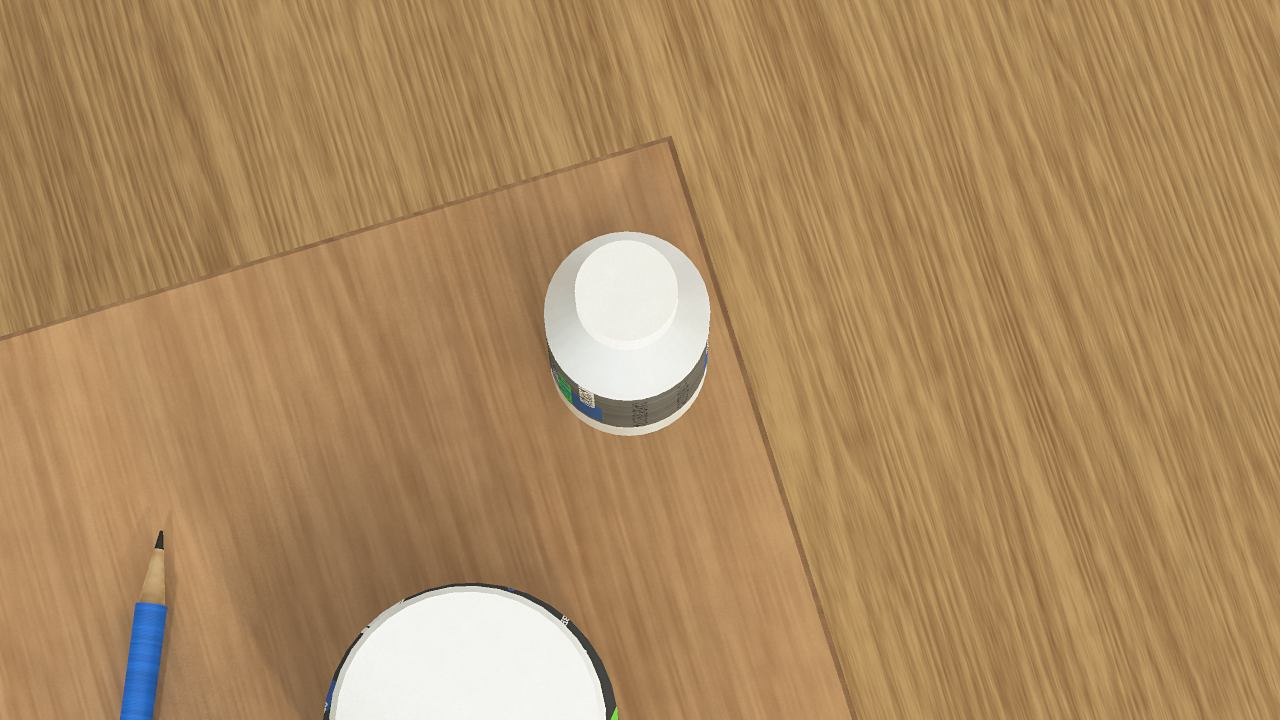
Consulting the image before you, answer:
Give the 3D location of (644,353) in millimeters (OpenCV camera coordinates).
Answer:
(1, -2, 1133)

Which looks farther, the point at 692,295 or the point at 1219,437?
the point at 1219,437

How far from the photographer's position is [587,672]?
1103mm

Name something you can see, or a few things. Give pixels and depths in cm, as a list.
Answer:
- bottle (627,332): 111.7 cm

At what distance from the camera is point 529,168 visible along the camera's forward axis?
2080mm

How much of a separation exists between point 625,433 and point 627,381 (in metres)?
0.071

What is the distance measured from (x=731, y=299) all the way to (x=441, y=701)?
3.208 ft

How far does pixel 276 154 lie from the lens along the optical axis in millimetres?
2082

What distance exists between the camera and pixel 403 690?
110.3 centimetres

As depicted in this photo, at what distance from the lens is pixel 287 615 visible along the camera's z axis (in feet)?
3.948

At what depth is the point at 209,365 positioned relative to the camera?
1219mm

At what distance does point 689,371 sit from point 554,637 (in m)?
0.099

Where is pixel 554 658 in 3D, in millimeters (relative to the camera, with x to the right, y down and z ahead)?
(-25, 86, 1104)

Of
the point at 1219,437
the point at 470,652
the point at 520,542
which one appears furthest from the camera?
the point at 1219,437

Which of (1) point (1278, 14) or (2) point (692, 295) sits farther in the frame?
(1) point (1278, 14)

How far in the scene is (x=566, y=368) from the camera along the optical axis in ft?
3.762

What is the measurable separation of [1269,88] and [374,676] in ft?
3.590

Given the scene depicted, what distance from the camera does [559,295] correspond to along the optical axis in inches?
45.02
